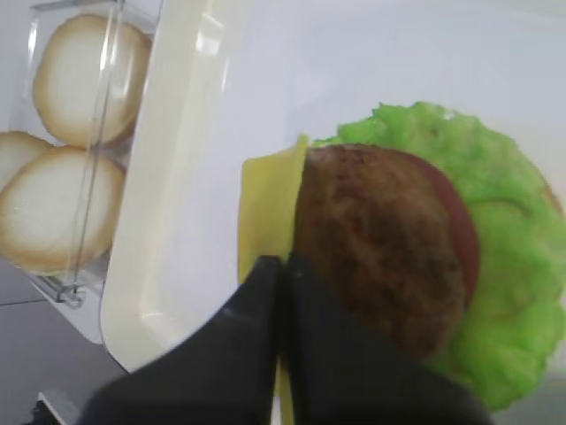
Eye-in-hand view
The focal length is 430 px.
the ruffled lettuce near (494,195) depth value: 0.143 metres.
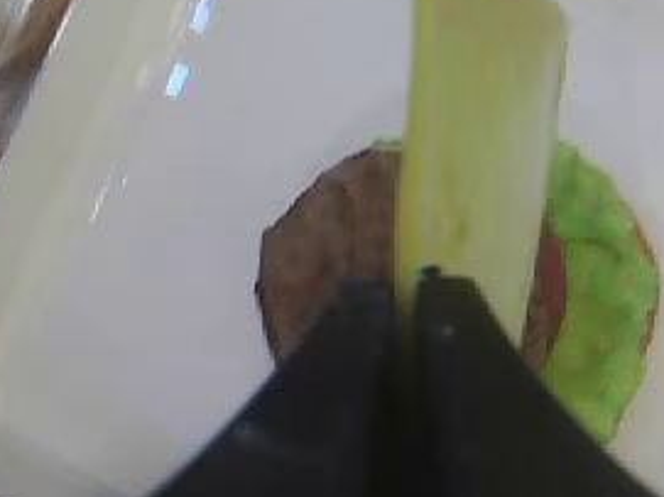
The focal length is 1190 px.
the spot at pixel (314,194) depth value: 0.363 metres.
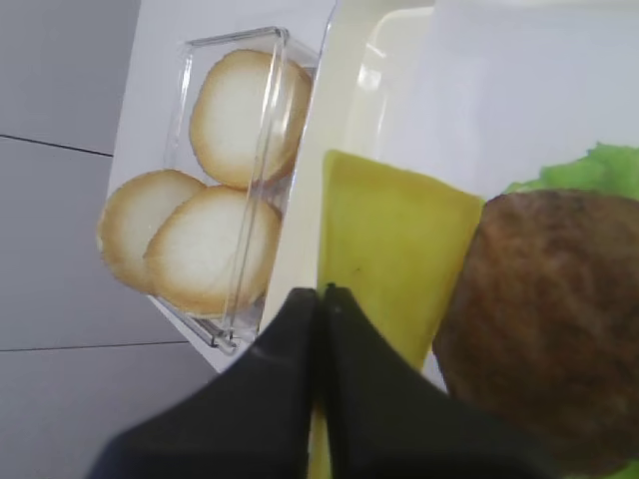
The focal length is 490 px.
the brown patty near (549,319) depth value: 0.152 metres.
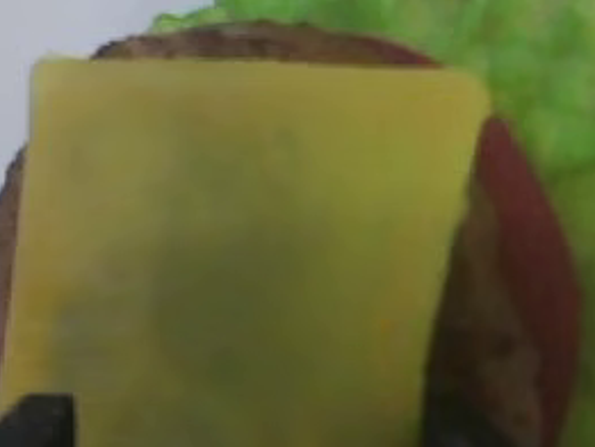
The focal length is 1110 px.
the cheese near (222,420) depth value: 0.128 metres.
